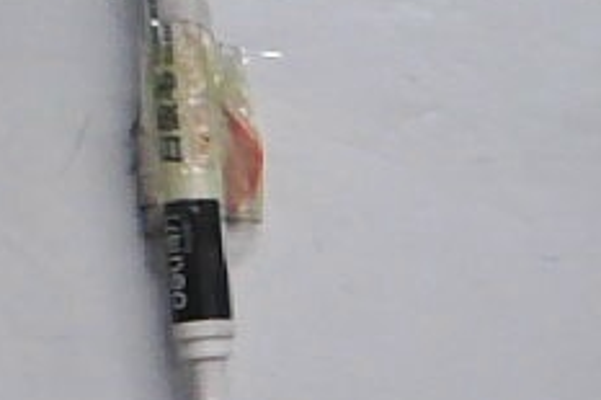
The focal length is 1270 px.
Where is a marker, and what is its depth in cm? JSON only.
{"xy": [187, 181], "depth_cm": 28.9}
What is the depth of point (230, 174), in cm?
29.9
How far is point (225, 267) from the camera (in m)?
0.293
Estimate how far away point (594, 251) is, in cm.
32.5
